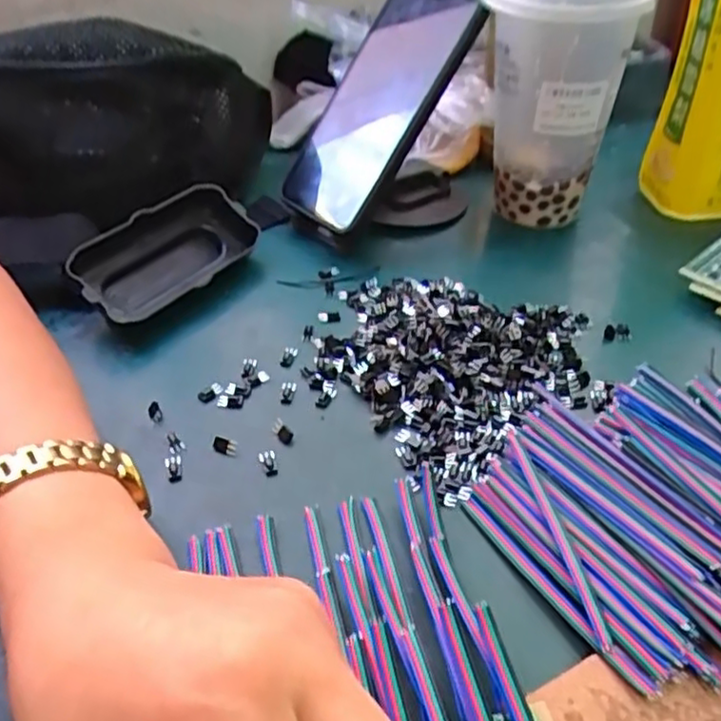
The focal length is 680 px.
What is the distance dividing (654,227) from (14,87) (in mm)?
406

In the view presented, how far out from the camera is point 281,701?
159 millimetres

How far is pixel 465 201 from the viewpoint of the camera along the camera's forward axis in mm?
469

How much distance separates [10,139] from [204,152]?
0.113 m

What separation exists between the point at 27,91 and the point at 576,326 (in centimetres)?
34.6

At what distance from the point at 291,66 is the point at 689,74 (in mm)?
314

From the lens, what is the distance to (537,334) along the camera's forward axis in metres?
0.357

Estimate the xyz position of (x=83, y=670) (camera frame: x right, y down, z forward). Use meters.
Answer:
(-0.068, 0.076, 0.167)

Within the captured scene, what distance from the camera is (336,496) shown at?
0.925 feet

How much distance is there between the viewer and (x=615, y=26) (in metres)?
0.350

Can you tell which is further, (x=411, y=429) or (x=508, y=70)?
(x=508, y=70)

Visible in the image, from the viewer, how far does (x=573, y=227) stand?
0.445 metres

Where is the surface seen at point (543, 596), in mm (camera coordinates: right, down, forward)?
(66, 85, 246)

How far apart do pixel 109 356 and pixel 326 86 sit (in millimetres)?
291

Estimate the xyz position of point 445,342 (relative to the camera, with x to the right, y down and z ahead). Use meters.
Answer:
(0.043, -0.009, 0.342)

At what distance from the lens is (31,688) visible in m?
0.172

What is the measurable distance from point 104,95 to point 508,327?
28.3 centimetres

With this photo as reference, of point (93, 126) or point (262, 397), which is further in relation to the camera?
point (93, 126)

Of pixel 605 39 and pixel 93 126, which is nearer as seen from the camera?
pixel 605 39

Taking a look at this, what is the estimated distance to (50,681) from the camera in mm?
169

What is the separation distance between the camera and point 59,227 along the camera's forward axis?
38.8cm

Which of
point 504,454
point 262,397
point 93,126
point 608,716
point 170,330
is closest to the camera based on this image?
point 608,716

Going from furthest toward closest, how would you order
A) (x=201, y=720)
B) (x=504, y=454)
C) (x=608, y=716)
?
1. (x=504, y=454)
2. (x=608, y=716)
3. (x=201, y=720)
